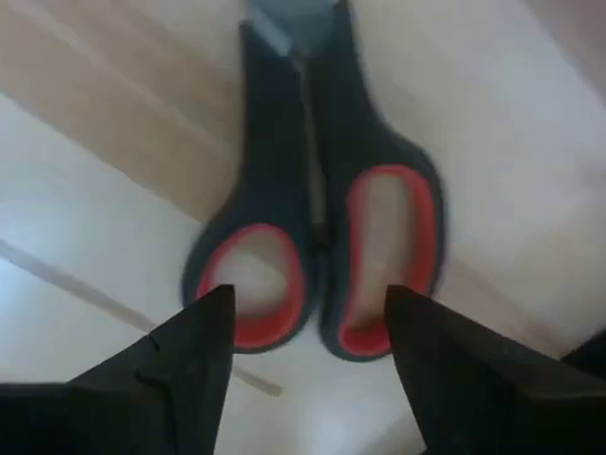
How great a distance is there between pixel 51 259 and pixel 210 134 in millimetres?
62

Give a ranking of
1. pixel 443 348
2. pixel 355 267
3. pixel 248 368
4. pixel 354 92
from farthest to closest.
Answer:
1. pixel 248 368
2. pixel 355 267
3. pixel 354 92
4. pixel 443 348

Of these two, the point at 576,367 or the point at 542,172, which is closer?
the point at 542,172

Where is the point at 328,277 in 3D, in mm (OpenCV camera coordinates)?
(8, 15, 124)

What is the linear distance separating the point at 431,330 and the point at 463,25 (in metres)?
0.070

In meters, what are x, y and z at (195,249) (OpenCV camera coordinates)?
(-0.031, 0.006, 0.114)

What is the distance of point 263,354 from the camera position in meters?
0.144

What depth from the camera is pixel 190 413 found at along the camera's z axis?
0.220ft

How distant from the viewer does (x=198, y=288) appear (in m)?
0.119

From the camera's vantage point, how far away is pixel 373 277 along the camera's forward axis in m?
0.132

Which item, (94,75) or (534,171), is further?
(534,171)

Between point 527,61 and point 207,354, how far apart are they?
3.99 inches

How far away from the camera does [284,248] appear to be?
0.396ft

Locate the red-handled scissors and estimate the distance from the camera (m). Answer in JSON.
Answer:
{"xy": [309, 254], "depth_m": 0.119}

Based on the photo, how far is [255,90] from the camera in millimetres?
98

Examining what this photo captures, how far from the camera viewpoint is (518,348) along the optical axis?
0.239 ft

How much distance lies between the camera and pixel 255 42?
9.3cm

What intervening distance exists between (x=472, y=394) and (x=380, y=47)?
3.01 inches
